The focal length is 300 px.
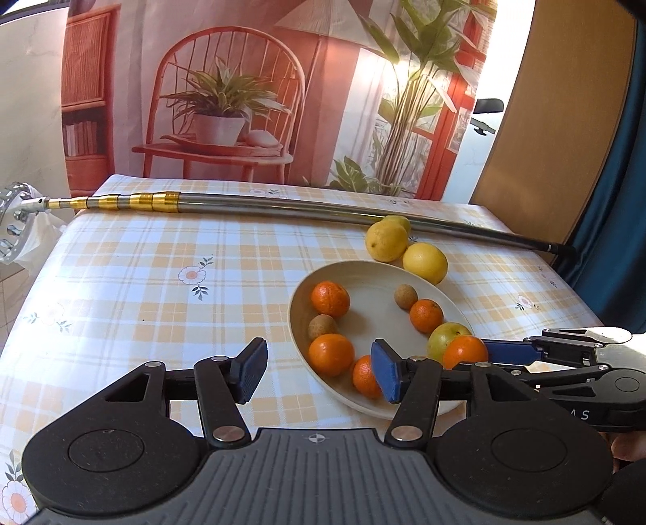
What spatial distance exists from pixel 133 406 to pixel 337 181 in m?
0.867

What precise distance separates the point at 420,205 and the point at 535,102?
45.4cm

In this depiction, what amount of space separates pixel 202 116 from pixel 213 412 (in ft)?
2.642

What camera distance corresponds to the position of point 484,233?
0.525m

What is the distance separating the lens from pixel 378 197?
59.8 cm

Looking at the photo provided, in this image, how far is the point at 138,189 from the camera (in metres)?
0.441

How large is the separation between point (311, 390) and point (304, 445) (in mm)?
190

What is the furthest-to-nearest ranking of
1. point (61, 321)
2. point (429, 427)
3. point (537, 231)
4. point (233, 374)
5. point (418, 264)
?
1. point (537, 231)
2. point (418, 264)
3. point (61, 321)
4. point (233, 374)
5. point (429, 427)

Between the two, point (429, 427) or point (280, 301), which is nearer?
point (429, 427)

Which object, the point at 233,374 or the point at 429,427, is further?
the point at 233,374

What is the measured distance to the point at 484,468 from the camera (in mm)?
44

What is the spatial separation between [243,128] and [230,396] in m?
0.787

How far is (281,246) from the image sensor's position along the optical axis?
15.21 inches

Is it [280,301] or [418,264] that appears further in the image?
[418,264]

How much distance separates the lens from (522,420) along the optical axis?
0.182 feet

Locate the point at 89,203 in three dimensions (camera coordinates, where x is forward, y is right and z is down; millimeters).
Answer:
(355, -345, -106)

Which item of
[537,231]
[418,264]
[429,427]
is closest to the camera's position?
[429,427]

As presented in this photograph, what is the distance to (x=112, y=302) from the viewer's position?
25.4 cm

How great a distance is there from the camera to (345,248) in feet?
1.353

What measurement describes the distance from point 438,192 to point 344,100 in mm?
423

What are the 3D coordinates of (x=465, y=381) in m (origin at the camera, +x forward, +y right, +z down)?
(0.088, 0.050, 0.036)

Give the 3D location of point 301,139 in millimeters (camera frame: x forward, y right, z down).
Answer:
(771, -43, -365)

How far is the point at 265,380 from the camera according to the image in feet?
0.773
